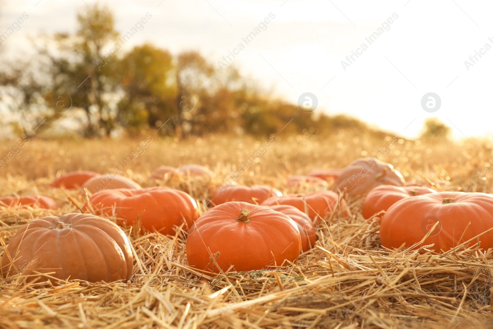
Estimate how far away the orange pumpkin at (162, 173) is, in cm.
543.4
